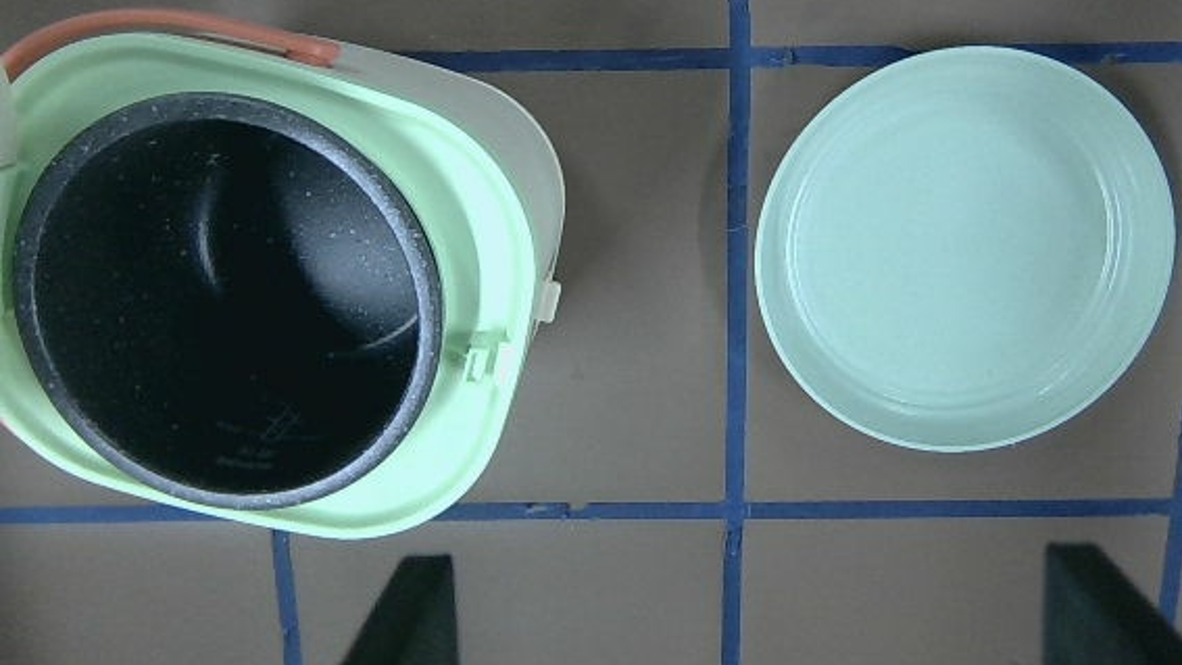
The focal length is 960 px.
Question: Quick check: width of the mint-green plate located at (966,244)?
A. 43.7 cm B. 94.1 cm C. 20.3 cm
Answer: C

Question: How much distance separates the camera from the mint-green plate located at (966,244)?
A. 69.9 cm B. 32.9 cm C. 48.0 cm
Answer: C

